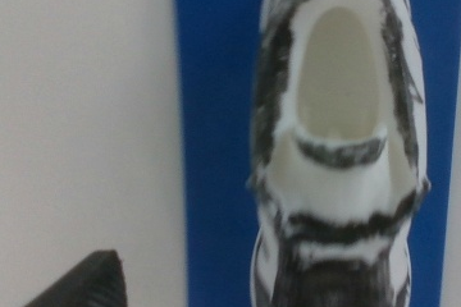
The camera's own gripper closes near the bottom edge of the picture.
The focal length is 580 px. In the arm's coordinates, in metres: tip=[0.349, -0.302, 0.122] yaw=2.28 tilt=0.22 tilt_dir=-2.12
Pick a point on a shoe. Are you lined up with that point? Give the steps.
Shoe: pixel (339, 184)
Going straight down, the gripper lands at: (309, 252)
Gap right in the picture ≈ 0.008 m
Gap up in the picture ≈ 0.017 m
Picture right, in the arm's axes = (cos(yaw), sin(yaw)) = (cos(2.28), sin(2.28)) = (-0.651, 0.759)
Picture up, in the arm's axes = (-sin(yaw), cos(yaw)) = (-0.759, -0.651)
Move = gap right × picture right + gap up × picture up = 0.008 × (-0.651, 0.759) + 0.017 × (-0.759, -0.651) = (-0.018, -0.005) m
New position = tip + move = (0.349, -0.302) + (-0.018, -0.005) = (0.331, -0.307) m
Length of the move = √((-0.018)² + (-0.005)²) = 0.019 m
Lined up (within 0.02 m)? 0.019 < 0.02, so yes
